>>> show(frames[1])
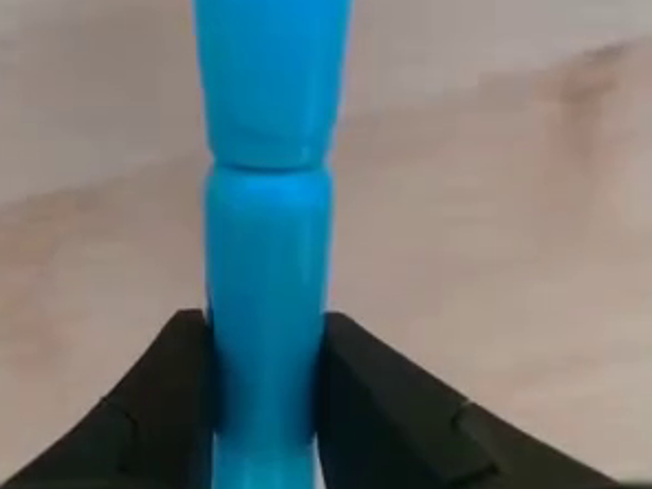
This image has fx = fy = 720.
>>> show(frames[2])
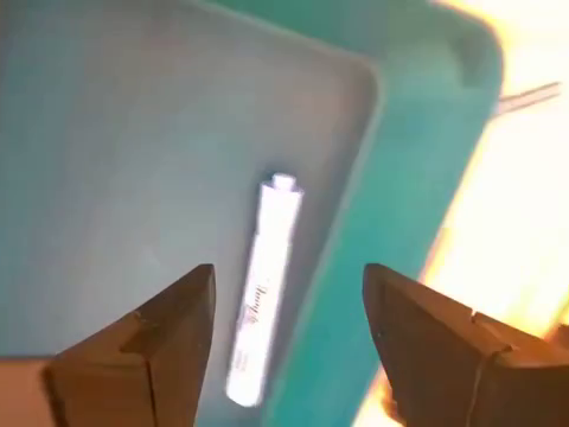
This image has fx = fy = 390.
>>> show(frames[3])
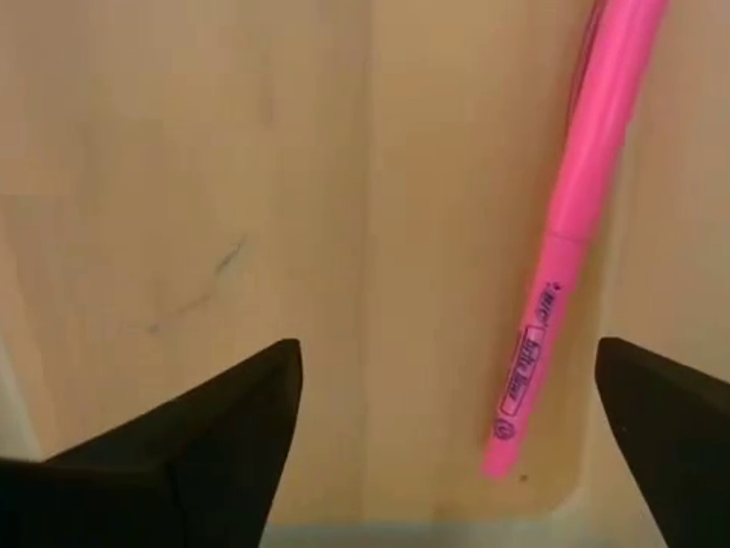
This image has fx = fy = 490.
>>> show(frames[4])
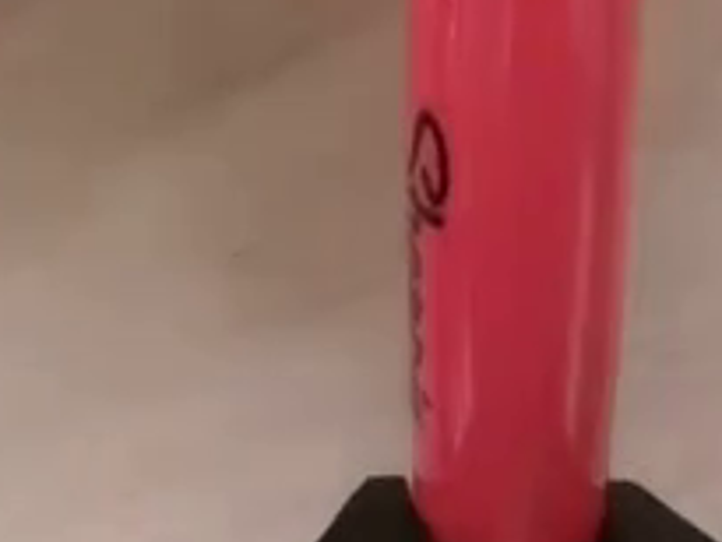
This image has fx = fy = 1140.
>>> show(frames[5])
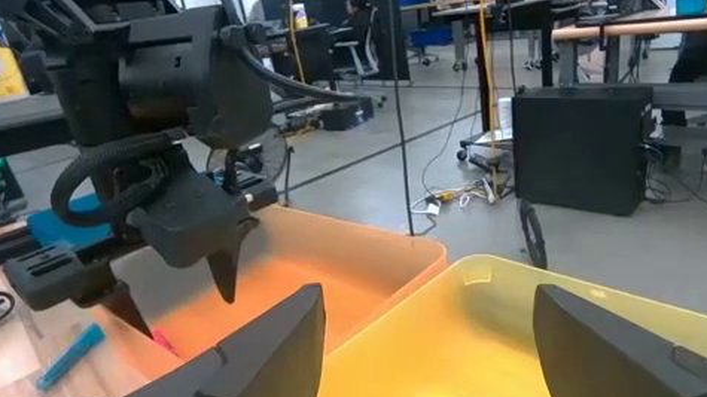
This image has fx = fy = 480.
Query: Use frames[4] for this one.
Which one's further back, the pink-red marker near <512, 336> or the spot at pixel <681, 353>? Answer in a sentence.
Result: The spot at pixel <681, 353>, it's more distant.
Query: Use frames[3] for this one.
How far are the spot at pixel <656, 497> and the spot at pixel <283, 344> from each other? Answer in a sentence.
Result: That's roughly 7.5 centimeters.
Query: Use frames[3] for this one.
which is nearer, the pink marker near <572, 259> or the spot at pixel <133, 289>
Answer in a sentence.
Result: The pink marker near <572, 259> is closest.
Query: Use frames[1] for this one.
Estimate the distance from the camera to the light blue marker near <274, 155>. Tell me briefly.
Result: Roughly 8.3 centimeters from the viewpoint.
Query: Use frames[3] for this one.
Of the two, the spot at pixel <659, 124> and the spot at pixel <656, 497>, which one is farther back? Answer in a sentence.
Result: The spot at pixel <659, 124> lies farther out.
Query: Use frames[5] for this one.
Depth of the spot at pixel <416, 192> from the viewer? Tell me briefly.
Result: 299.8 centimeters, roughly.
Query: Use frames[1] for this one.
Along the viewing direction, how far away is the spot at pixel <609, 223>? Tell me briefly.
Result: Estimated at 18.7 centimeters.
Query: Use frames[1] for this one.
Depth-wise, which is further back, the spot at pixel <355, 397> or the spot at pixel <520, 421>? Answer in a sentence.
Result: The spot at pixel <520, 421> is the farther one.
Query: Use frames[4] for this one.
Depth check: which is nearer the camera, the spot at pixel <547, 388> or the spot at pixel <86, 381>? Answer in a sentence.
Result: The spot at pixel <547, 388> is the nearer one.
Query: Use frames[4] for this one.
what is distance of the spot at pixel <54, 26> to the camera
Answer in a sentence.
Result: Its depth is about 11.0 centimeters.
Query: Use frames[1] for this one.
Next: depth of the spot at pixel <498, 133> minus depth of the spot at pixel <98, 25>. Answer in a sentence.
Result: The gap is 3.1 centimeters.
